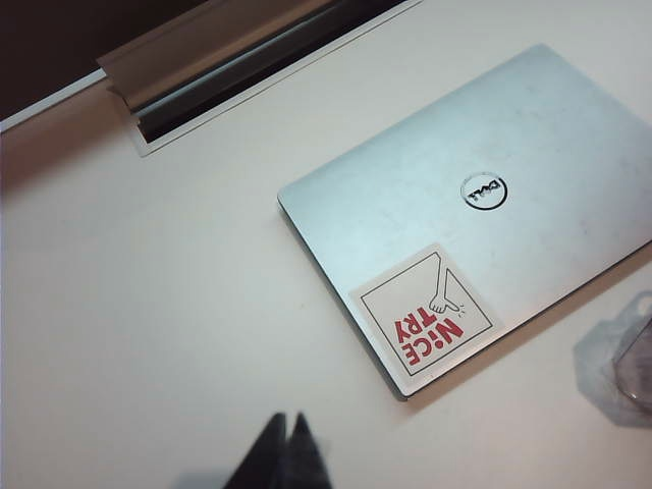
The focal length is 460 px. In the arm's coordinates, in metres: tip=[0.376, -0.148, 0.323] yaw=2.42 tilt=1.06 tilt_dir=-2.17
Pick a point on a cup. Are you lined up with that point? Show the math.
Cup: pixel (623, 365)
Where the gripper would land if it went straight down: below the picture
Error right in the picture: about 0.180 m
Error up in the picture: about 0.094 m
Picture right, in the arm's axes = (cos(yaw), sin(yaw)) = (cos(2.42), sin(2.42)) = (-0.751, 0.661)
Picture up, in the arm's axes = (-sin(yaw), cos(yaw)) = (-0.661, -0.751)
Move = error right * picture right + error up * picture up = 0.180 * (-0.751, 0.661) + 0.094 * (-0.661, -0.751) = (-0.197, 0.048) m
Goal = tip + move = (0.376, -0.148) + (-0.197, 0.048) = (0.179, -0.100) m
Distance to move = sqrt((-0.197)^2 + 0.048^2) = 0.203 m
Lined up (within 0.02 m)? 0.203 >= 0.02, so no
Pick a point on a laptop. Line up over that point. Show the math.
Laptop: pixel (479, 204)
Where the gripper would land if it went straight down: below the picture
Error right in the picture: about 0.088 m
Error up in the picture: about 0.233 m
Picture right, in the arm's axes = (cos(yaw), sin(yaw)) = (cos(2.42), sin(2.42)) = (-0.751, 0.661)
Picture up, in the arm's axes = (-sin(yaw), cos(yaw)) = (-0.661, -0.751)
Move = error right * picture right + error up * picture up = 0.088 * (-0.751, 0.661) + 0.233 * (-0.661, -0.751) = (-0.220, -0.117) m
Goal = tip + move = (0.376, -0.148) + (-0.220, -0.117) = (0.156, -0.265) m
Distance to move = sqrt((-0.220)^2 + (-0.117)^2) = 0.249 m
Lined up before moving (within 0.02 m)? 0.249 >= 0.02, so no
